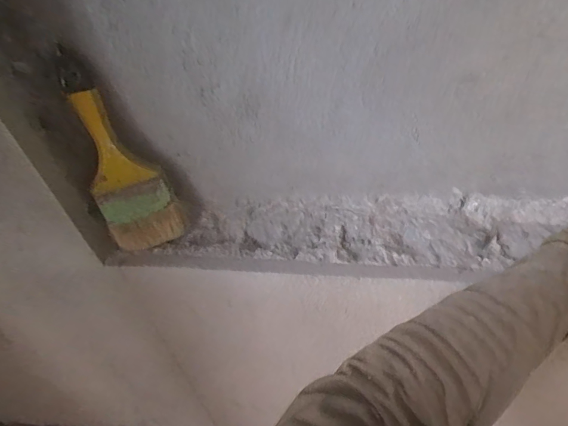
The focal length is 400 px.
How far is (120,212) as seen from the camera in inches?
17.67

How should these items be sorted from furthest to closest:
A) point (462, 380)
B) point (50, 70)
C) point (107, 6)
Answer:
1. point (50, 70)
2. point (107, 6)
3. point (462, 380)

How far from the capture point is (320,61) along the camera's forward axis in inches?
13.98

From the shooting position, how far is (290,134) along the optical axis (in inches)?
16.27

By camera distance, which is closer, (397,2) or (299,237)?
(397,2)

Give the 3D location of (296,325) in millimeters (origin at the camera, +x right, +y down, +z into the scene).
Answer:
(16, 141, 504)

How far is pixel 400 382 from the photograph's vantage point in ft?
0.915

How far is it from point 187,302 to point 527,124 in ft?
1.395

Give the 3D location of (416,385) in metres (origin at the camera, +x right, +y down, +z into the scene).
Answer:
(0.094, 0.122, 0.277)

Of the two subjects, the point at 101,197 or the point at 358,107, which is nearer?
the point at 358,107

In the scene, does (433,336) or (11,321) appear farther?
(11,321)

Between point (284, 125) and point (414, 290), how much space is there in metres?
0.213

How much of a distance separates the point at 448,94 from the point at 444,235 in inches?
5.90

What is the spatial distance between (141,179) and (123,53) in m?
0.125

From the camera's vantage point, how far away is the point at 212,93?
387mm

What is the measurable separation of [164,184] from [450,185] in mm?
310

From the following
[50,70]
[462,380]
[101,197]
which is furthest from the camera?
[101,197]

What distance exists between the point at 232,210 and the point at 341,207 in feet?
0.424

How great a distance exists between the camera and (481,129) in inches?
14.67

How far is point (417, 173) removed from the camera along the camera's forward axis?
1.375 feet

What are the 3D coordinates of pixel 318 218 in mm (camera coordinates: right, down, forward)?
(41, 7, 466)

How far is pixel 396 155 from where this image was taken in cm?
41.0

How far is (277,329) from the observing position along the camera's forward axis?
1.716ft
